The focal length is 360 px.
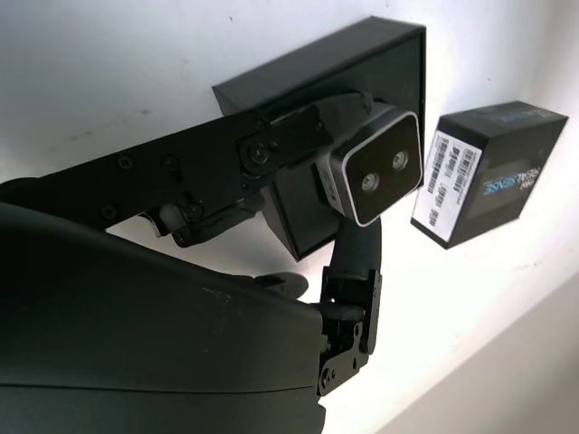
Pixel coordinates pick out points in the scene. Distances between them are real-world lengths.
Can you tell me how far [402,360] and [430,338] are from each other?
0.157 feet

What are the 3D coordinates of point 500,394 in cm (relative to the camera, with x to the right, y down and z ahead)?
(39.7, 34.6, 68.8)

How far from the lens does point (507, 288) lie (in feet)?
1.711

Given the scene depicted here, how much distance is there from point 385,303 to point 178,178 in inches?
11.91

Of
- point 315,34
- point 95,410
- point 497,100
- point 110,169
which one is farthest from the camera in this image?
point 497,100

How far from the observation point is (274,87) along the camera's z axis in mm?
131

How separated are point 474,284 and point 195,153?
44.1 centimetres

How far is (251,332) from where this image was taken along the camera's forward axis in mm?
73

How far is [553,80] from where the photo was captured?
27.2 cm

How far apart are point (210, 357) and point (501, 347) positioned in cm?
75.6

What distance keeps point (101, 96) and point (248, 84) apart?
55mm

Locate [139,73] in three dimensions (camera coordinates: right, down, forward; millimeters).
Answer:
(-60, -55, 134)

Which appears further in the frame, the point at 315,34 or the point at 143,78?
the point at 315,34

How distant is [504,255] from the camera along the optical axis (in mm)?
432

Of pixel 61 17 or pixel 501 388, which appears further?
pixel 501 388

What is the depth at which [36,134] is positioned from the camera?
129mm

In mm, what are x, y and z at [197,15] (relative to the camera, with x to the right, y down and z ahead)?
(-38, -76, 133)

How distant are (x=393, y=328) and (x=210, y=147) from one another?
35.6cm

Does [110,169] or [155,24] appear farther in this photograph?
[155,24]

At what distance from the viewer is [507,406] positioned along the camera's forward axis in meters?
0.689

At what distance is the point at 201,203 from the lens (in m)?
0.085

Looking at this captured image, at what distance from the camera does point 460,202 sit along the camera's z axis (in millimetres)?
233

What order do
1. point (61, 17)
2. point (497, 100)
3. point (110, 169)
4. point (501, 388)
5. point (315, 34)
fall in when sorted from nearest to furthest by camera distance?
point (110, 169), point (61, 17), point (315, 34), point (497, 100), point (501, 388)
